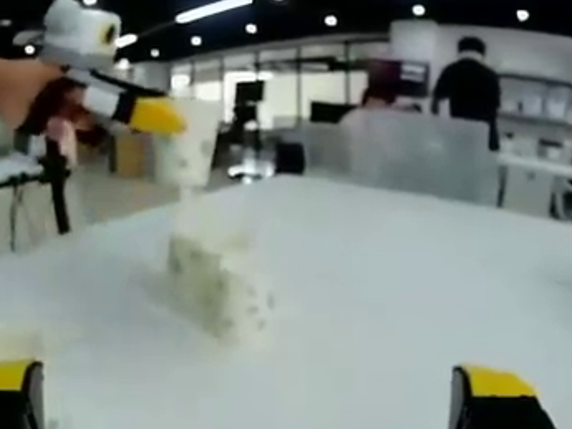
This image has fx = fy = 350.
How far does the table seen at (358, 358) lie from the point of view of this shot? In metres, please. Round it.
0.33 m.
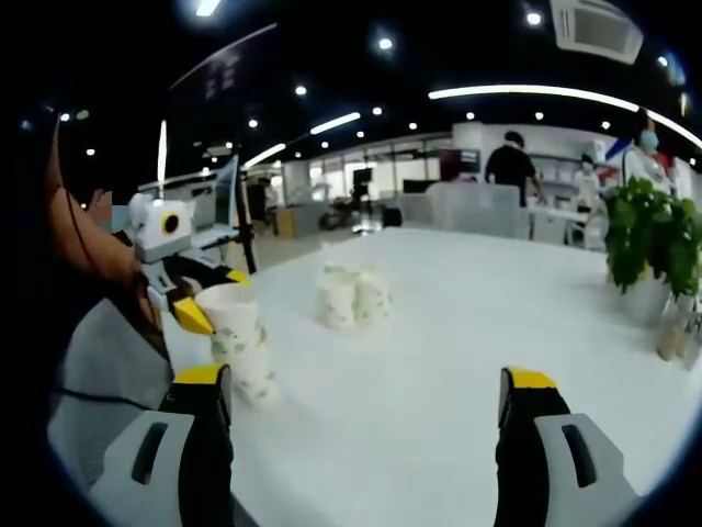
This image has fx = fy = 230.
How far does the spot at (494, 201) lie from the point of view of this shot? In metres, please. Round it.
0.98 m.
